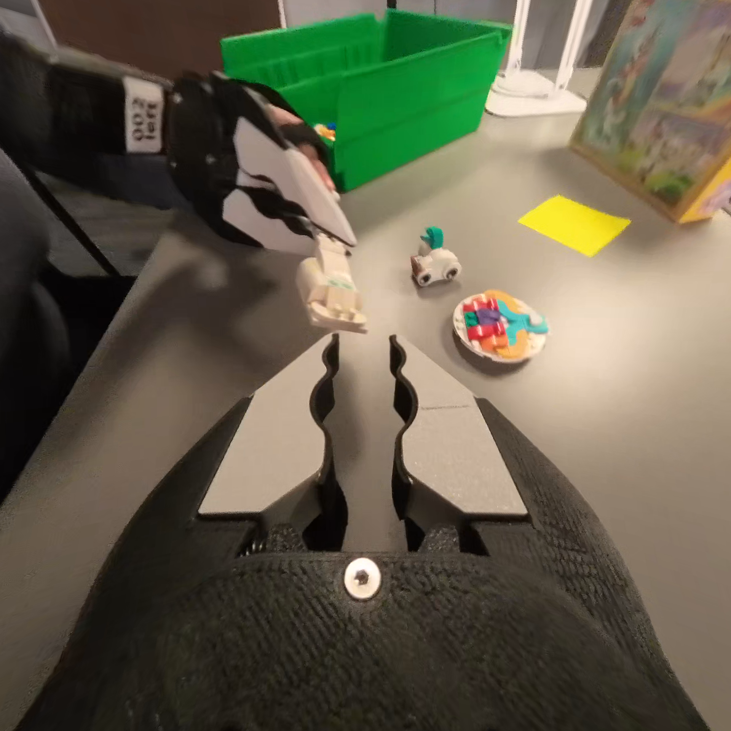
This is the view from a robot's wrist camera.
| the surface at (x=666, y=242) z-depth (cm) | 29.3 |
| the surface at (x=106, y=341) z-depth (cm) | 22.9 |
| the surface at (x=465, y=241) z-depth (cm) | 29.8 |
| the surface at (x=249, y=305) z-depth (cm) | 25.1 |
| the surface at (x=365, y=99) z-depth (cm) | 29.0 |
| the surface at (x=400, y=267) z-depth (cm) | 27.7 |
